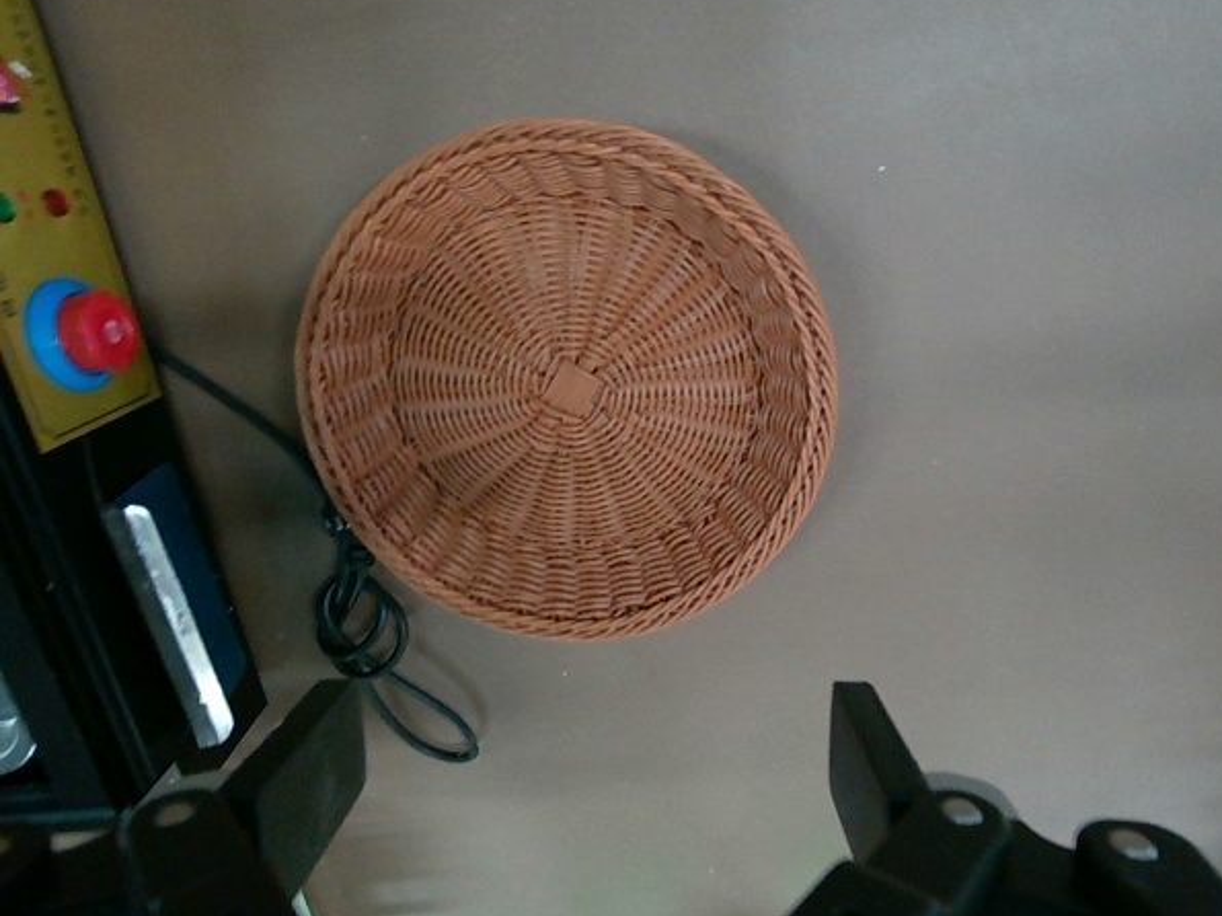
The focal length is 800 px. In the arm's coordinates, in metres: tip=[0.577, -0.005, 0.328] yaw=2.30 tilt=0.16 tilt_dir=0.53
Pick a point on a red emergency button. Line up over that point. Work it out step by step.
Red emergency button: at (97, 331)
Spot straight below the gripper: (655, 359)
Gap right in the image: about -0.286 m
Gap up in the image: about 0.027 m
Image right, in the arm's axes = (cos(yaw), sin(yaw)) = (cos(2.30), sin(2.30)) = (-0.666, 0.746)
Image up, in the arm's axes = (-sin(yaw), cos(yaw)) = (-0.746, -0.666)
Move = gap right * image right + gap up * image up = -0.286 * (-0.666, 0.746) + 0.027 * (-0.746, -0.666) = (0.170, -0.231) m
Goal = tip + move = (0.577, -0.005) + (0.170, -0.231) = (0.747, -0.236) m
Length of the move = sqrt(0.170^2 + (-0.231)^2) = 0.287 m
Already lined up (within 0.02 m)? 0.287 >= 0.02, so no
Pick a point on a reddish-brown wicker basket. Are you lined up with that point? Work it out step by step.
Reddish-brown wicker basket: at (567, 352)
Spot straight below the gripper: (655, 359)
Gap right in the image: about -0.050 m
Gap up in the image: about 0.004 m
Image right, in the arm's axes = (cos(yaw), sin(yaw)) = (cos(2.30), sin(2.30)) = (-0.666, 0.746)
Image up, in the arm's axes = (-sin(yaw), cos(yaw)) = (-0.746, -0.666)
Move = gap right * image right + gap up * image up = -0.050 * (-0.666, 0.746) + 0.004 * (-0.746, -0.666) = (0.030, -0.040) m
Goal = tip + move = (0.577, -0.005) + (0.030, -0.040) = (0.607, -0.045) m
Length of the move = sqrt(0.030^2 + (-0.040)^2) = 0.050 m
Lined up (within 0.02 m)? 0.050 >= 0.02, so no
